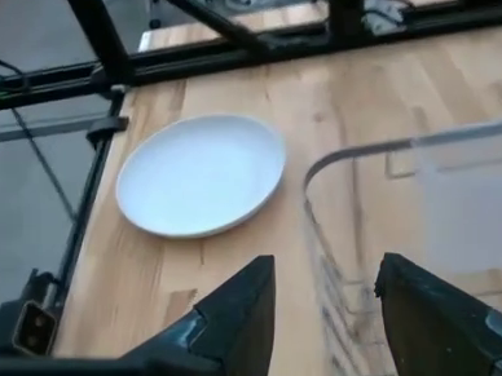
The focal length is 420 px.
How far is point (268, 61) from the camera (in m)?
0.651
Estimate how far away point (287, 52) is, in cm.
64.6
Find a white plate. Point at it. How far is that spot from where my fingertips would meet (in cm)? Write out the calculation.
Where the fingertips would meet: at (329, 277), depth: about 10.9 cm
White plate: at (201, 175), depth: about 50.2 cm
Ahead = object depth - fingertip depth = 50.2 - 10.9 = 39.3 cm
Right of the fingertips: about -11.5 cm
Down from the fingertips: about -5.5 cm
Distance = sqrt(ahead^2 + right^2 + down^2) = sqrt(39.3^2 + (-11.5)^2 + (-5.5)^2) = 41.3 cm
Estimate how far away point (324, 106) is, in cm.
56.5
